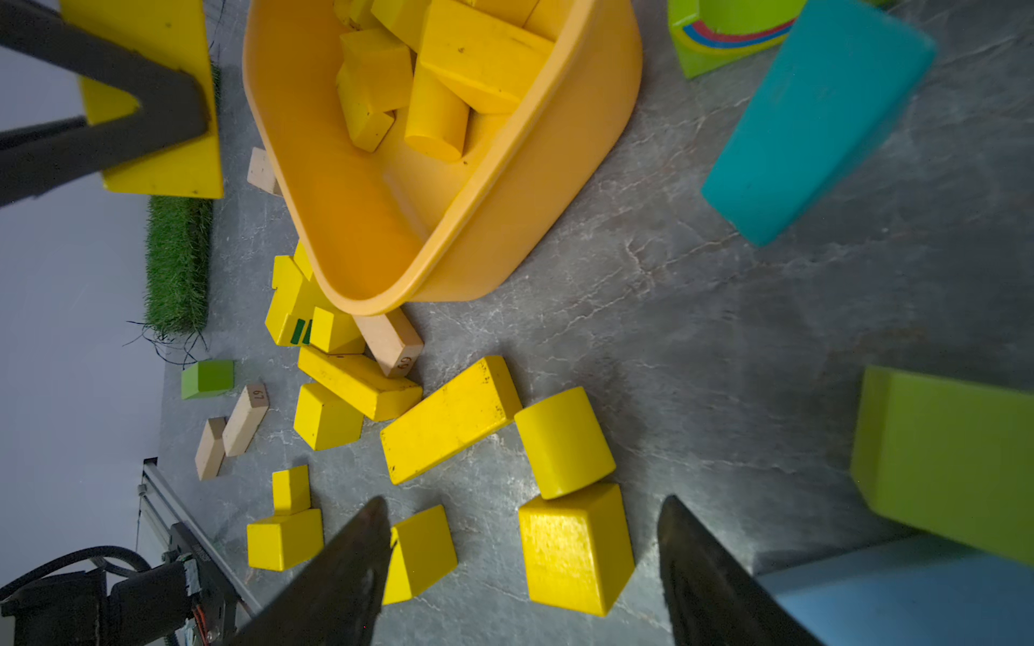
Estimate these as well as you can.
Input: Reading the scene right to left like a line of text, which comes first, the yellow block @ (x=475, y=405) or the yellow cube @ (x=285, y=539)?
Output: the yellow block
Input: From the camera's view, the yellow block @ (x=475, y=405) is on which side of the yellow cube @ (x=285, y=539): left or right?
Output: right
